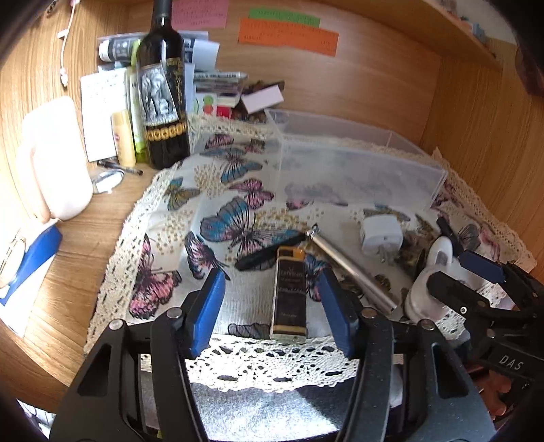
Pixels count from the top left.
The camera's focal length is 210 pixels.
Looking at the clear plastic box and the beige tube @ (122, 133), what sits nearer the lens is the clear plastic box.
